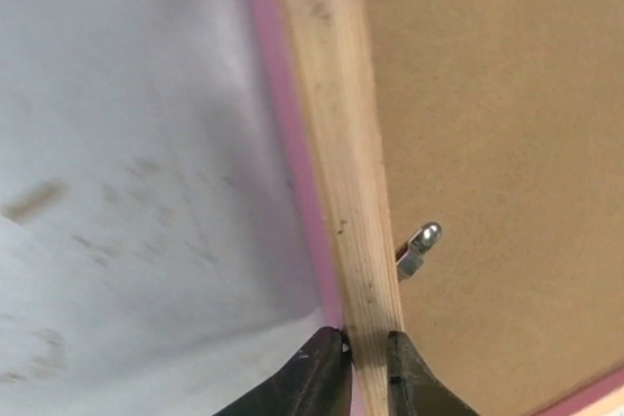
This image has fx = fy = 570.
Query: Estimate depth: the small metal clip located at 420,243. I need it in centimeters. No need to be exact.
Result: approx. 16 cm
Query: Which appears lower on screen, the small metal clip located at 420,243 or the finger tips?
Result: the finger tips
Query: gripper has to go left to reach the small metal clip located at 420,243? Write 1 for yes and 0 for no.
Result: 0
